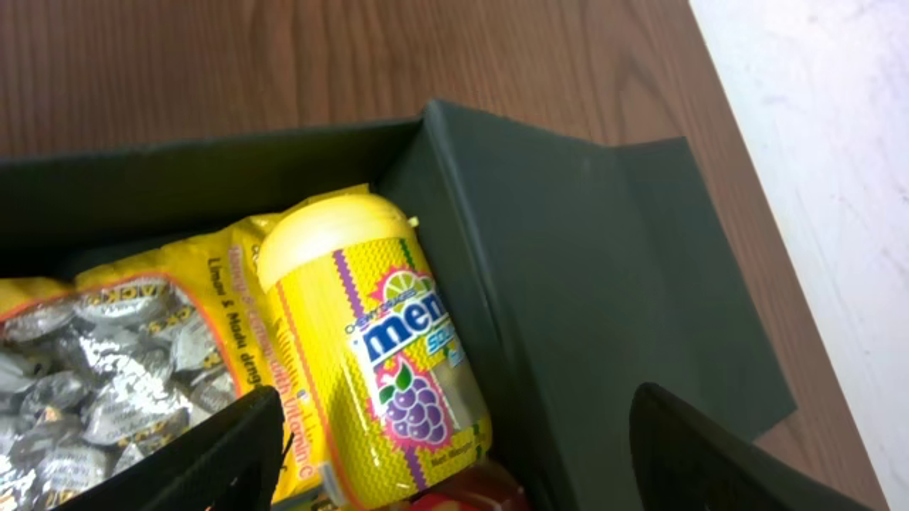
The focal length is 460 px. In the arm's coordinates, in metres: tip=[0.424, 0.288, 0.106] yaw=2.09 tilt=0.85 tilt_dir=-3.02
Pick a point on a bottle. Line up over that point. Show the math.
Bottle: at (371, 354)
Going straight down, the gripper lands at: (392, 419)
Offset right in the picture ~ -0.007 m
Offset up in the picture ~ 0.018 m
Picture right, in the arm's axes = (cos(yaw), sin(yaw)) = (cos(2.09), sin(2.09)) = (-0.496, 0.868)
Picture up, in the arm's axes = (-sin(yaw), cos(yaw)) = (-0.868, -0.496)
Move = offset right * picture right + offset up * picture up = -0.007 * (-0.496, 0.868) + 0.018 * (-0.868, -0.496) = (-0.012, -0.015) m
New position = tip + move = (0.424, 0.288) + (-0.012, -0.015) = (0.412, 0.273) m
Distance to move = sqrt((-0.012)**2 + (-0.015)**2) = 0.019 m
Lined up to begin with (within 0.02 m)? 0.019 < 0.02, so yes
